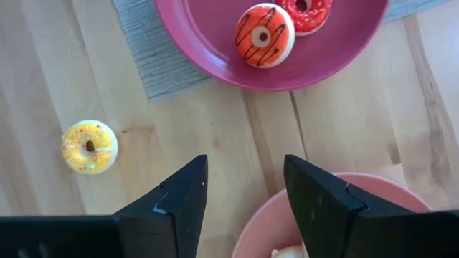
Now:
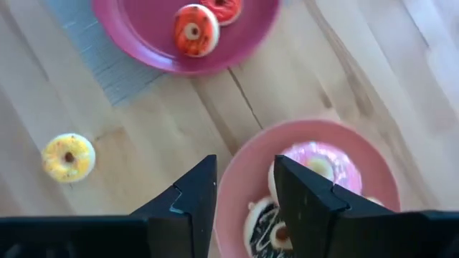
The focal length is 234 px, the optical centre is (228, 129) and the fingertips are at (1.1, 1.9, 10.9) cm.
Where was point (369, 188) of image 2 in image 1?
out of view
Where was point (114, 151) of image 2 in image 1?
[139, 149]
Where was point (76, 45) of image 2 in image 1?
[124, 21]
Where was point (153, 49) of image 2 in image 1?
[208, 46]
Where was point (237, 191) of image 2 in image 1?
[263, 234]
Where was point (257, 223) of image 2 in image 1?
out of view
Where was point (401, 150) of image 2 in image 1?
out of view
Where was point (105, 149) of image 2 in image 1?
[130, 145]
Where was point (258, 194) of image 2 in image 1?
[286, 242]
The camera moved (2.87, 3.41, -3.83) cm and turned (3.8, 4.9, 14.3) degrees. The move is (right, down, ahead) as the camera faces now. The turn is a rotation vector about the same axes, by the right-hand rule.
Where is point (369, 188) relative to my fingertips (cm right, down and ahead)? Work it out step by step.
Match in image 1: out of view, so can't triangulate
Depth ≈ 25.7 cm
Right of the camera ≈ 15.7 cm
Down from the camera ≈ 6.6 cm
From the fingertips = (right, down, depth) − fingertips = (15.7, 6.6, 25.7) − (1.1, 1.9, 10.9) = (14.6, 4.7, 14.8) cm
Between the fingers? no
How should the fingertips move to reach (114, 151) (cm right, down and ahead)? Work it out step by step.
Match in image 1: (139, 149)
Lens distortion: small
Without the rotation = (139, 149) rotated by (-3.8, -4.9, -14.3) degrees = (124, 191)
Parallax in y = 191 − 151 = 40 px
Pixels from centre = 191 − 129 = 62 px
Depth = (focal length × move down − pixels from centre × move ahead) / parallax = (234 × 3.41 − 62 × (-3.83)) / 40 = (797.94 − (-237.46)) / 40 = 1035.4 / 40 = 25.9 cm
Right of the camera = (x − centre x) × depth / focal length = (114 − 228) × 25.9 / 234 = -12.6 cm
Down from the camera = (y − centre y) × depth / focal length = (151 − 129) × 25.9 / 234 = 2.4 cm
From the fingertips = (right, down, depth) − fingertips = (-12.6, 2.4, 25.9) − (1.1, 1.9, 10.9) = (-13.7, 0.5, 15.0) cm
Between the fingers? no
